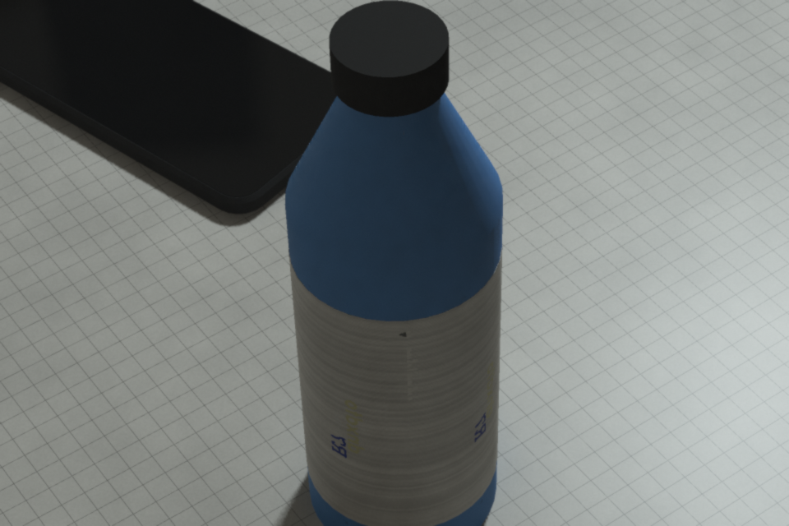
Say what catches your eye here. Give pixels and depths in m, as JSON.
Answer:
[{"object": "bottle", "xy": [396, 284], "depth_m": 0.522}]

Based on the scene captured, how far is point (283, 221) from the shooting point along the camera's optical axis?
712 mm

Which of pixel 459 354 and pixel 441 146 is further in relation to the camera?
pixel 459 354

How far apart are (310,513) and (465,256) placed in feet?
0.440

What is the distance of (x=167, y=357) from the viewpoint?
26.32 inches

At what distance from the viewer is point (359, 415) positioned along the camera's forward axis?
56.4 cm

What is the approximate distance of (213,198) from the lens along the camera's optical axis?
2.340 feet

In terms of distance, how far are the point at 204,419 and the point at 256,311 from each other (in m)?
0.050

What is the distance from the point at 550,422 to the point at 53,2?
0.279 m

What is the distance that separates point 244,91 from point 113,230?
3.07 inches

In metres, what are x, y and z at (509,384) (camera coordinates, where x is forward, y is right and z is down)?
(0.657, 0.038, 0.040)

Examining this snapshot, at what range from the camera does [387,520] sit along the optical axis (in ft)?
1.955

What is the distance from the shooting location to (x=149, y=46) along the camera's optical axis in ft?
2.521

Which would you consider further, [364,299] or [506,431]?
[506,431]

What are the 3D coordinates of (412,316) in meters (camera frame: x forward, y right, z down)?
(0.531, 0.005, 0.014)

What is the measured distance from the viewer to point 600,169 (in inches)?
28.63

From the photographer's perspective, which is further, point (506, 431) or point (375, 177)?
point (506, 431)

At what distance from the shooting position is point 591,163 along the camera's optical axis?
2.394ft
